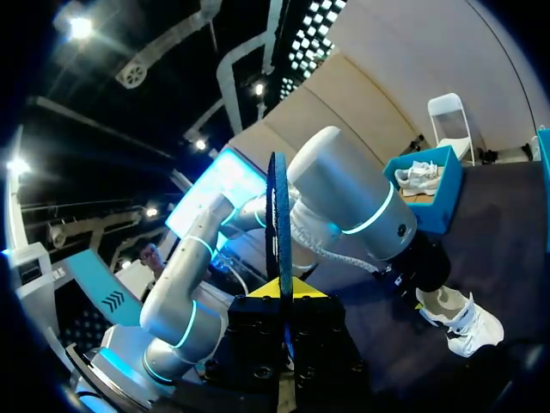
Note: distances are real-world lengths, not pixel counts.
> How far is the spot at x=397, y=89 to the spot at x=158, y=221? Spell it out.
six hundred twenty-one centimetres
> Tell me how far into the scene the spot at x=158, y=221 sits, measured from the camera. Spell it out.
four hundred fifty-four centimetres
> I need to know which of the spot at x=153, y=91 and the spot at x=344, y=243 is farther from the camera.
the spot at x=153, y=91
> Is the spot at x=242, y=163 less than 300 centimetres away from where the picture was taken?
yes
